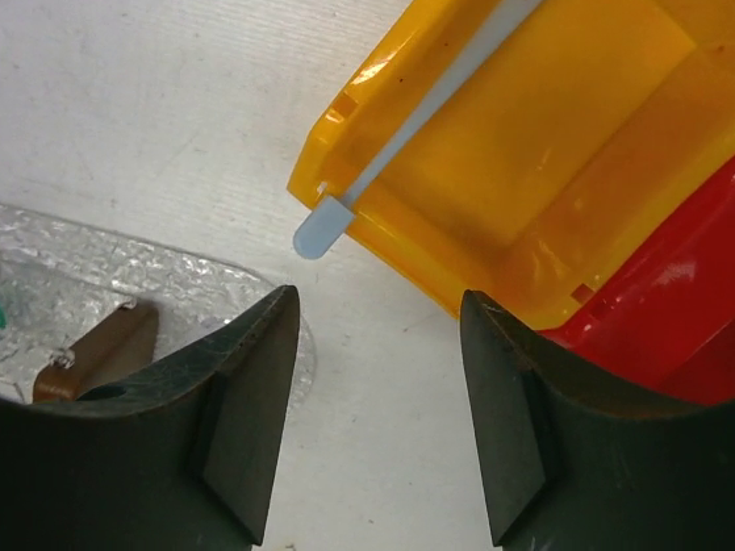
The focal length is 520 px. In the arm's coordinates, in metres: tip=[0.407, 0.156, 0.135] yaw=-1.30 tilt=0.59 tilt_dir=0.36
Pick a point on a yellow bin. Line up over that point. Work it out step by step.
Yellow bin: at (667, 47)
Going straight down, the gripper lands at: (391, 222)
Offset right in the image ≈ 0.125 m
Offset up in the image ≈ 0.076 m
Image right, in the arm's axes = (cos(yaw), sin(yaw)) = (cos(-1.30), sin(-1.30)) = (0.267, -0.964)
Image up, in the arm's axes = (-sin(yaw), cos(yaw)) = (0.964, 0.267)
Move = offset right × image right + offset up × image up = 0.125 × (0.267, -0.964) + 0.076 × (0.964, 0.267) = (0.107, -0.100) m
New position = tip + move = (0.407, 0.156) + (0.107, -0.100) = (0.514, 0.056) m
Distance to move = √(0.107² + (-0.100)²) = 0.146 m
Lined up before moving (within 0.02 m)? 0.146 ≥ 0.02, so no
